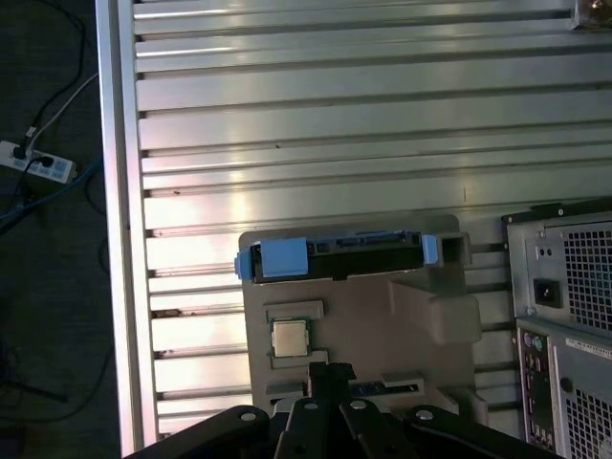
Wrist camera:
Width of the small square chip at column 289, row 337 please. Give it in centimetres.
3.4 centimetres

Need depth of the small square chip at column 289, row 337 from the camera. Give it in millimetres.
351 millimetres

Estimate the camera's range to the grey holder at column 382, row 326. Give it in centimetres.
36.7 centimetres

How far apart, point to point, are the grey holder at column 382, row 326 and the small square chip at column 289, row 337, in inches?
3.6 inches

